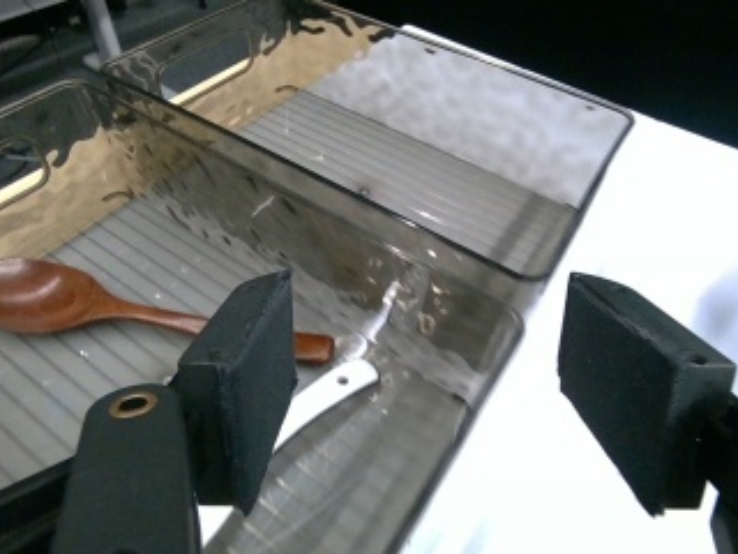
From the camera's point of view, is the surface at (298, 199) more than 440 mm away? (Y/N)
N.
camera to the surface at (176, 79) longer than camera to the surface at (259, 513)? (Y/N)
Y.
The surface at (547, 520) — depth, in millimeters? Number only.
208
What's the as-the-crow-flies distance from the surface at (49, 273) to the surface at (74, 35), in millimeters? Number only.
1920
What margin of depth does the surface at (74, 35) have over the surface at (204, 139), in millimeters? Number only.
1513
